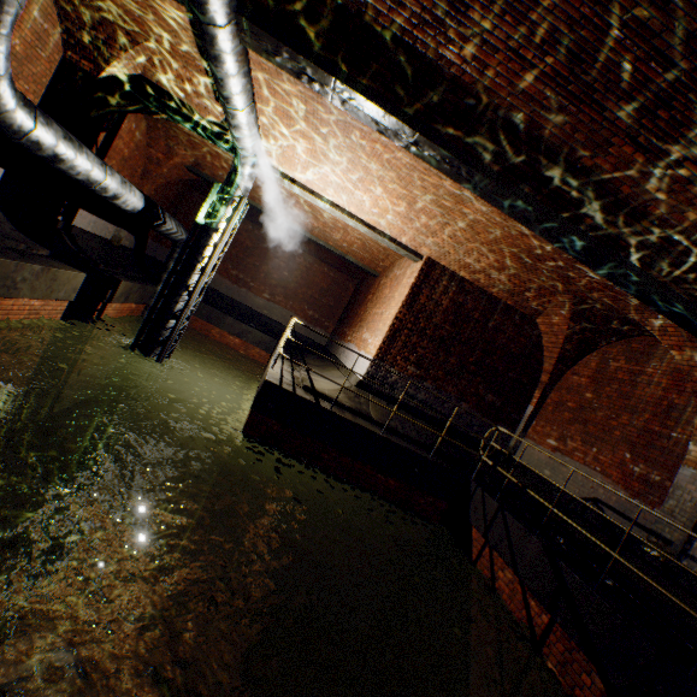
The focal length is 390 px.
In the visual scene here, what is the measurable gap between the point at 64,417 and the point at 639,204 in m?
14.0

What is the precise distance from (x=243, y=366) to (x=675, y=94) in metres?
16.2

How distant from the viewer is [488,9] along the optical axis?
359 cm

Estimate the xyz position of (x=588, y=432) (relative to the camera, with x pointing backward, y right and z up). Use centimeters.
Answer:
(-923, 568, -200)

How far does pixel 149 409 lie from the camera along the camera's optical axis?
52.0 ft

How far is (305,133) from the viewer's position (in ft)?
25.6

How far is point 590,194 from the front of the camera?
5.02 m

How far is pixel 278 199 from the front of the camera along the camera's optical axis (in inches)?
525

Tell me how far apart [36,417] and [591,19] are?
42.9 ft

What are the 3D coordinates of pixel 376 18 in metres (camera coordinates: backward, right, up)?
(-4.13, 0.29, 3.54)

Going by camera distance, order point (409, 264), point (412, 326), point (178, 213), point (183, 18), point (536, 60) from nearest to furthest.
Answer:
1. point (536, 60)
2. point (183, 18)
3. point (412, 326)
4. point (409, 264)
5. point (178, 213)

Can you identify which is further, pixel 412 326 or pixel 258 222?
pixel 258 222

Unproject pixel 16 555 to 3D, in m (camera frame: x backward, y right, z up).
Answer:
(-7.20, -6.28, -3.90)

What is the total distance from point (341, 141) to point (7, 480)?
33.1ft

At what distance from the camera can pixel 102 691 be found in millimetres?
5853

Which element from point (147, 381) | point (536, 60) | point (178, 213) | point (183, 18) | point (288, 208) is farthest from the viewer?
point (178, 213)

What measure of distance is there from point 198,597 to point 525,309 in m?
10.4

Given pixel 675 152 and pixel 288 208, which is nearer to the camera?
pixel 675 152

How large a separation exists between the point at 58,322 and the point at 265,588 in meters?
7.39

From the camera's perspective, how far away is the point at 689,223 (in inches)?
188

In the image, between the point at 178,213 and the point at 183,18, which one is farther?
the point at 178,213

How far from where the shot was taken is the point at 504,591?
6478 millimetres

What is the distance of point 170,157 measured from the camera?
42.9 ft
